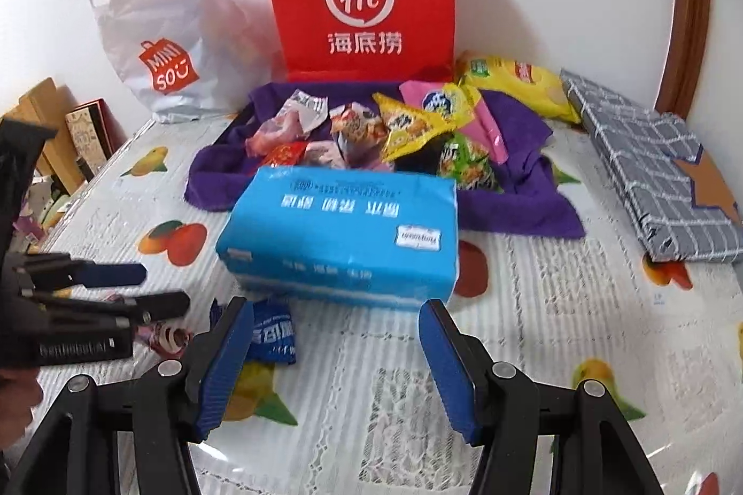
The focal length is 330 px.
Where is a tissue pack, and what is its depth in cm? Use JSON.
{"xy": [344, 230], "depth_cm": 19.9}
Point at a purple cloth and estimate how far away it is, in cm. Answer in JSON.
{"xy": [515, 198], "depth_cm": 23.1}
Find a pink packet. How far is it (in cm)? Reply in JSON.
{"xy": [163, 334], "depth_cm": 19.5}
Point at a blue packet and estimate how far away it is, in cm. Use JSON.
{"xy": [272, 331], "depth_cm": 20.3}
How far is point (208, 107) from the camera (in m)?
0.449
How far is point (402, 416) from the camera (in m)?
0.167
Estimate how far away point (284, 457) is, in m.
0.154
